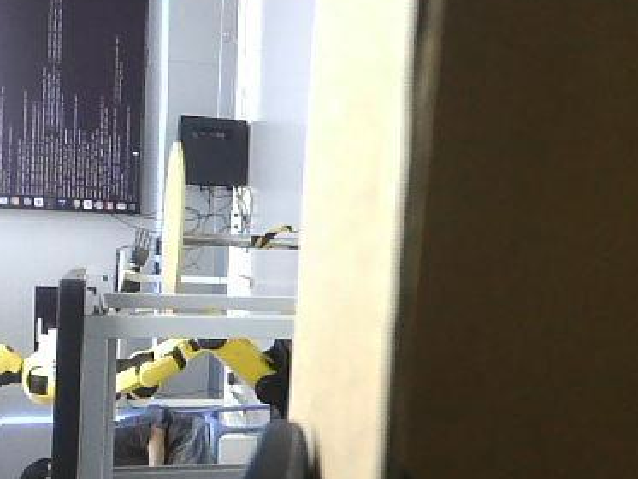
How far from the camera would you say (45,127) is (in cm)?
404.7

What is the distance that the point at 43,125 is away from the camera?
4.046 metres

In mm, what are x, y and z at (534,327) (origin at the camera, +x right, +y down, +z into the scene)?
(23, 9, 89)

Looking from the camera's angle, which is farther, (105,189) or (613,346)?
(105,189)

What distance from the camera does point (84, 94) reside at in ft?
13.352

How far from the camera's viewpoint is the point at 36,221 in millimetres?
4127

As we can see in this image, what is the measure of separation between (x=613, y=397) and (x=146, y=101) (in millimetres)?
4193

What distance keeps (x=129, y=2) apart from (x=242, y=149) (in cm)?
92.9

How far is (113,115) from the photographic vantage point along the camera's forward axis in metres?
4.108

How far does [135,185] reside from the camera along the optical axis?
417.4cm

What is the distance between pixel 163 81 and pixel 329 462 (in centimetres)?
418.2

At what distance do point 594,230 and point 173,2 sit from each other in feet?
13.912

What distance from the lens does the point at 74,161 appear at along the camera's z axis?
4.096 metres

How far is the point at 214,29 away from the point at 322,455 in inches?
166.36

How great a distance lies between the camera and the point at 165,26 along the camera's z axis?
4.109m

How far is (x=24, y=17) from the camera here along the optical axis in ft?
13.017

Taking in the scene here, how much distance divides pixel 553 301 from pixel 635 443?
18 mm

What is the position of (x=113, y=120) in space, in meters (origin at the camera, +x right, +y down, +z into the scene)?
(-0.993, -0.575, 4.111)

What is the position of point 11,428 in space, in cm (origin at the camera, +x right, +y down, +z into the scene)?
(-154.7, 95.3, 424.3)

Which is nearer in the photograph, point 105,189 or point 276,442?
point 276,442

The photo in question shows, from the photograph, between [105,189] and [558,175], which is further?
[105,189]
